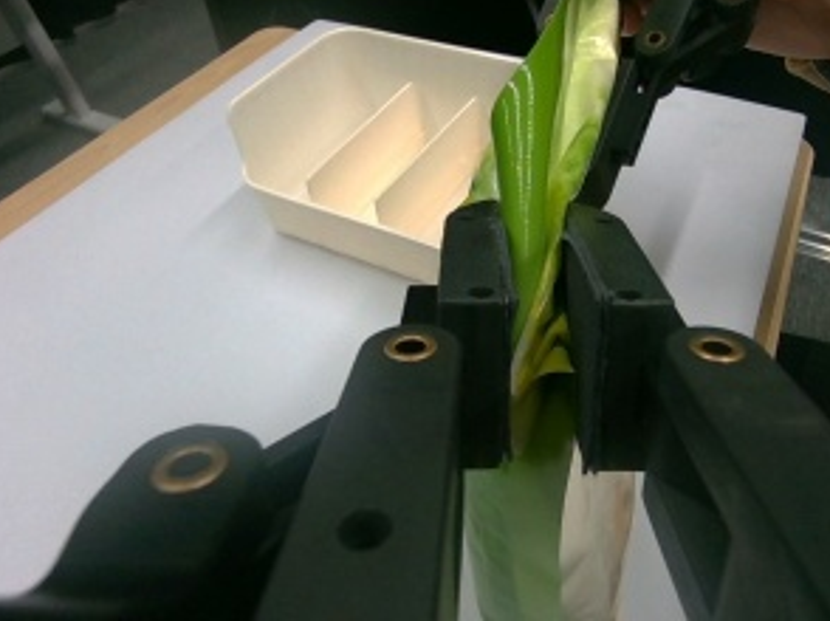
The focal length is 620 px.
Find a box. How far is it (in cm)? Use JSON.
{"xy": [348, 162], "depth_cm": 41.1}
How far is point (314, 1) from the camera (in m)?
1.278
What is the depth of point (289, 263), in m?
0.415
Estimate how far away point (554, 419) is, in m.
0.103
